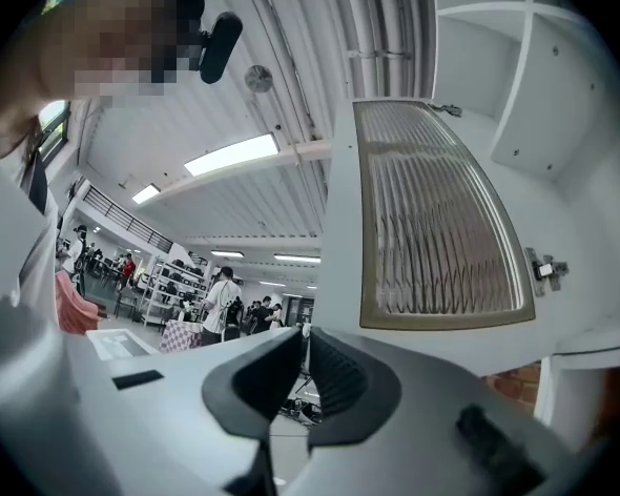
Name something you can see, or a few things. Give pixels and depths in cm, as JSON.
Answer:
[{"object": "door", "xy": [439, 224], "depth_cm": 16.4}]

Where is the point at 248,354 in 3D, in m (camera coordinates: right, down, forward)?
(-0.028, 0.050, 0.062)

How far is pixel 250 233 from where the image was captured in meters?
3.515

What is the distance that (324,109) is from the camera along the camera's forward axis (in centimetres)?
120.0

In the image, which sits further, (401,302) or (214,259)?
(214,259)

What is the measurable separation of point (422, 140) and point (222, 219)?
11.699 ft

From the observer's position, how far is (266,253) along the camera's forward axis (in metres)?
3.802

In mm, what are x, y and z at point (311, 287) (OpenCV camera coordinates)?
(46, 1070, 4208)

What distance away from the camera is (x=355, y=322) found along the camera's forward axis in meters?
0.142

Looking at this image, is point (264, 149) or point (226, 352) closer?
point (226, 352)

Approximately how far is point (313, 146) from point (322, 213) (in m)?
1.267

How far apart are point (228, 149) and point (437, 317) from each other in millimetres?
1740

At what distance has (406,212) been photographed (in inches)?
7.23

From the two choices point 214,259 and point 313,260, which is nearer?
point 313,260

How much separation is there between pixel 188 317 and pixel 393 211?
357.6 cm

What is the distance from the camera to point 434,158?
0.702 ft

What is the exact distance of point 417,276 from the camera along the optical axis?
14.7 centimetres

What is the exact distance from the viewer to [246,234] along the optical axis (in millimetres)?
3560
